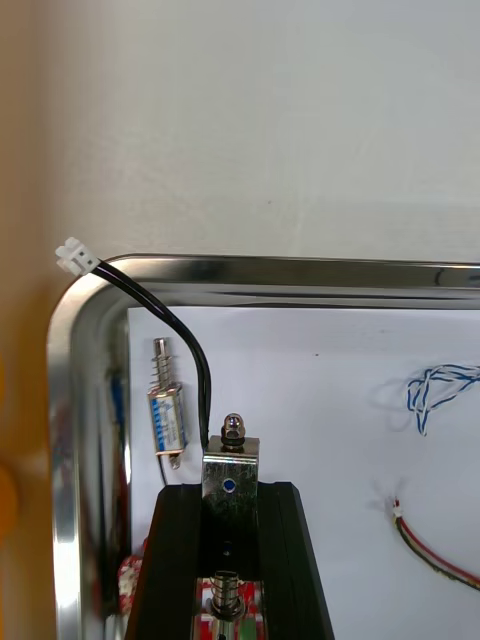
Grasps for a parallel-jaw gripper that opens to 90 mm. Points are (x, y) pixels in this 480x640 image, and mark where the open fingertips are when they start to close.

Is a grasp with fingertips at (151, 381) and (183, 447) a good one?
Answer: No

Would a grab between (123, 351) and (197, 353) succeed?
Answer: No

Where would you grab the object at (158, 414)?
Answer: [[129, 407], [204, 422]]

